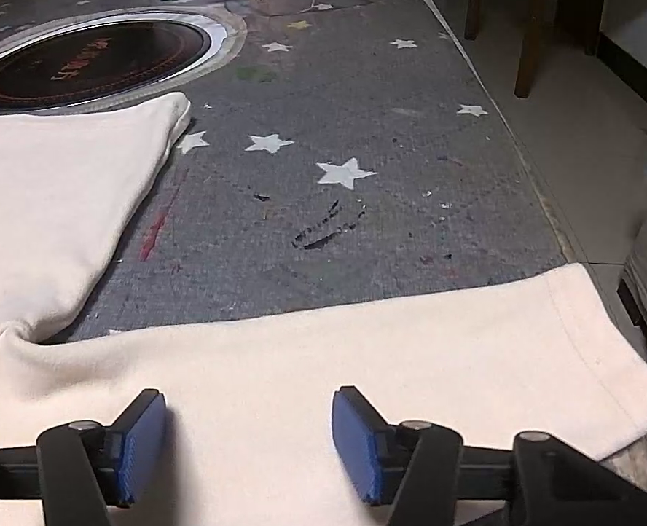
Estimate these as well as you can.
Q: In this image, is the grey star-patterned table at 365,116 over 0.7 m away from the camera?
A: No
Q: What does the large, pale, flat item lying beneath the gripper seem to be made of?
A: Soft fabric
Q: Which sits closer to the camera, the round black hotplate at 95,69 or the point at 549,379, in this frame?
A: The point at 549,379
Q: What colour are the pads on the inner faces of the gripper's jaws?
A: The pads are blue.
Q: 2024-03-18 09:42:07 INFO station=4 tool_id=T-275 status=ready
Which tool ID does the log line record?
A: T-275
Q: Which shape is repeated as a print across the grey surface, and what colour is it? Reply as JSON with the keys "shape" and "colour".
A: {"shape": "star", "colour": "white"}
